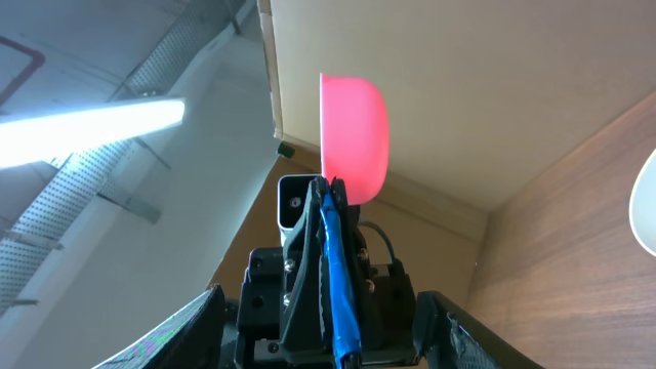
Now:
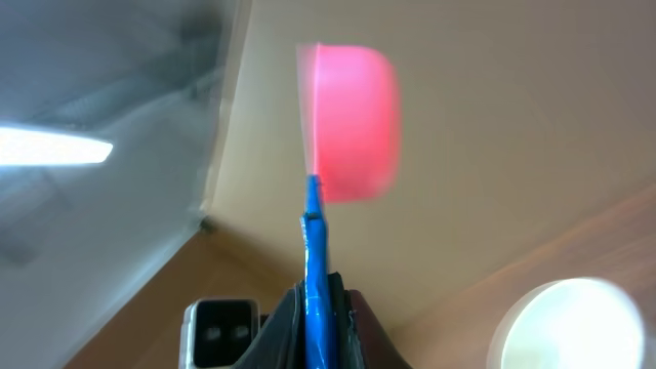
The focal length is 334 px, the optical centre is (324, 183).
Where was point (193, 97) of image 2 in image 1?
[237, 33]
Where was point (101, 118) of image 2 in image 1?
[166, 78]
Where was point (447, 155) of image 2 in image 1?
out of view
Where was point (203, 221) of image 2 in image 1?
[280, 148]
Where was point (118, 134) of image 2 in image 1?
[185, 90]
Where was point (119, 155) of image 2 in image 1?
[194, 109]
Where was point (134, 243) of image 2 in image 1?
[231, 184]
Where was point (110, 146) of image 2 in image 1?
[182, 103]
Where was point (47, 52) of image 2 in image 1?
[102, 29]
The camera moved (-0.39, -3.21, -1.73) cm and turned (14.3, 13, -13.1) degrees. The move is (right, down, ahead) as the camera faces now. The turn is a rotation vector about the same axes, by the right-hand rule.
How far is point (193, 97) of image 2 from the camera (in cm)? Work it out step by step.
In image 1: (237, 33)
Lens distortion: small
Corrected for the turn = (237, 33) rotated by (-14.3, -13, 13.1) degrees = (189, 94)
Shift in x = 189 - 193 = -4 px, too small to triangulate
Depth ≈ 298.6 cm
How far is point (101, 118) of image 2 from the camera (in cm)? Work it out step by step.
In image 1: (166, 78)
Lens distortion: small
Corrected for the turn = (166, 78) rotated by (-14.3, -13, 13.1) degrees = (97, 112)
Shift in y = 112 - 118 = -6 px, too small to triangulate
Depth ≈ 214.0 cm
